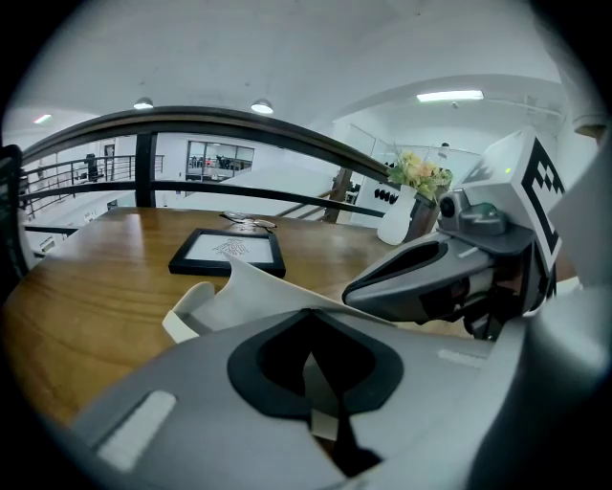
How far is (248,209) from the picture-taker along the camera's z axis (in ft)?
5.961

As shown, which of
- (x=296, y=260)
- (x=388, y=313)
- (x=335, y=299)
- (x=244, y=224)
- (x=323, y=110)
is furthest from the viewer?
(x=323, y=110)

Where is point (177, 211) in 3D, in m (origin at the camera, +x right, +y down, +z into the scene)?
(-0.329, -0.073, 0.281)

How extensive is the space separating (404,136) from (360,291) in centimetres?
440.5

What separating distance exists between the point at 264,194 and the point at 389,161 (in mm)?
4152

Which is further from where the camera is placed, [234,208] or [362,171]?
[234,208]

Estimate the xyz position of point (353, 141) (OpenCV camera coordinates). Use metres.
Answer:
(1.046, -2.409, 2.985)

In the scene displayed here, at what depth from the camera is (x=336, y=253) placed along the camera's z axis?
0.998ft

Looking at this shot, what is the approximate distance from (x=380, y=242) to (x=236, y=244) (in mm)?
420

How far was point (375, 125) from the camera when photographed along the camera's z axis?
2.744 m

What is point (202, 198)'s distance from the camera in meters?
1.528

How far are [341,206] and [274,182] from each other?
157.4cm

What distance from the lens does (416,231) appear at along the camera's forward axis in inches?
37.11

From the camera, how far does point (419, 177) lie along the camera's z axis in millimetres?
345

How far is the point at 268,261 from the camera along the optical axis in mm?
197

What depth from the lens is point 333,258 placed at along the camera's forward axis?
0.910 feet

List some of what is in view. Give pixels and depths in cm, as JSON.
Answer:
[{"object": "black railing", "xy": [239, 119], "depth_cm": 30.4}]

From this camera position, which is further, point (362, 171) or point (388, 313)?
point (362, 171)
